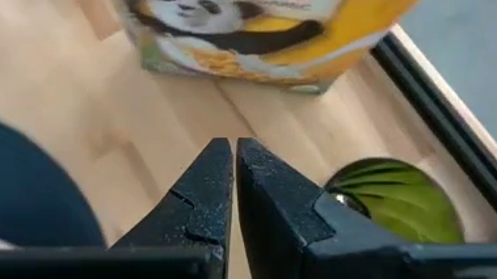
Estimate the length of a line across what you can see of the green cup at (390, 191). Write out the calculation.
True size ≈ 7.9 cm
Opposite edges: (346, 165), (463, 235)
Size in the image = √((463 - 346)² + (235 - 165)²) = 136 px
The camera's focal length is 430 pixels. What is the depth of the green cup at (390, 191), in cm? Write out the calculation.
Depth = focal length × true size / size in the image = 430 × 7.9 / 136 = 25.0 cm
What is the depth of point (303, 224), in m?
0.064
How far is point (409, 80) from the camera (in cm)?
38.3
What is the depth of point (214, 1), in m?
0.259
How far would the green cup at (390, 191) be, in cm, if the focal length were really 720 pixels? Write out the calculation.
Depth = focal length × true size / size in the image = 720 × 7.9 / 136 = 41.8 cm
